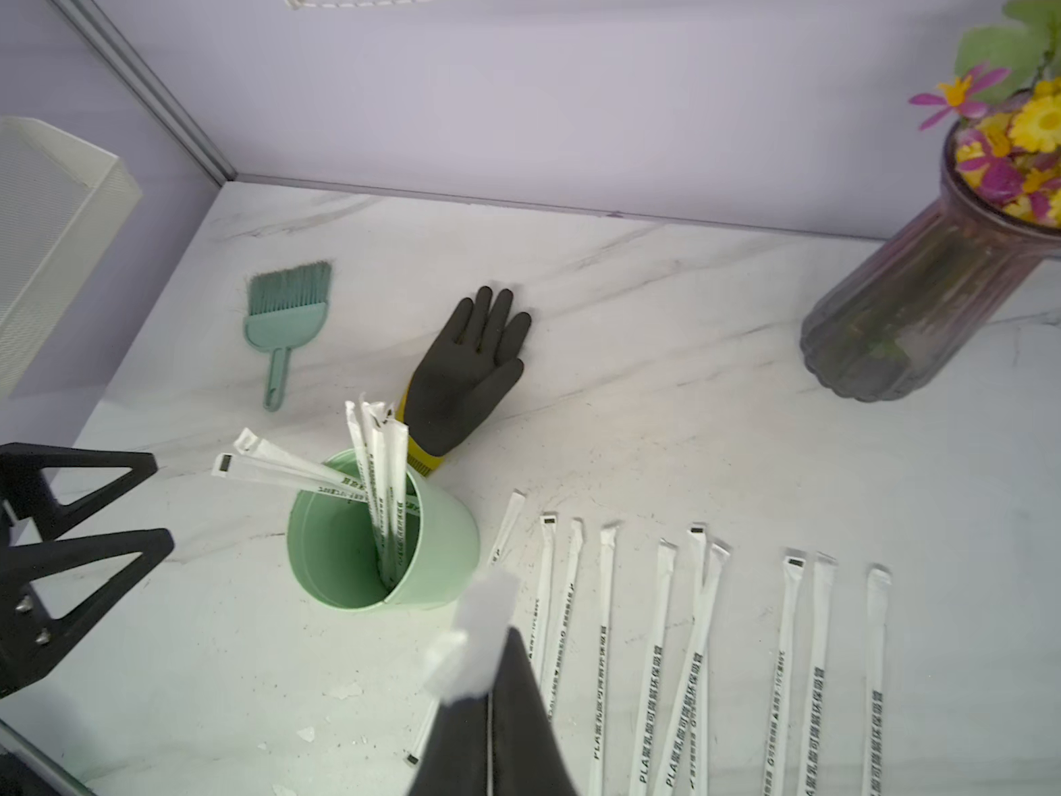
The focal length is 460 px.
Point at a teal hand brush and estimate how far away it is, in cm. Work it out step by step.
Pixel: (288, 294)
Endpoints: (276, 410), (290, 269)
Apparent span = sqrt((290 - 276)^2 + (410 - 269)^2) = 142 px
Physical span ≈ 18.9 cm
Distance = focal length * physical span / apparent span = 460 * 18.9 / 142 = 61.2 cm
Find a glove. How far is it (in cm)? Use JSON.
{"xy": [468, 373], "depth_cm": 49.2}
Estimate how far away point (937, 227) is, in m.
0.289
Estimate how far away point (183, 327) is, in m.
0.644
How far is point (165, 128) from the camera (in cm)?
67.9
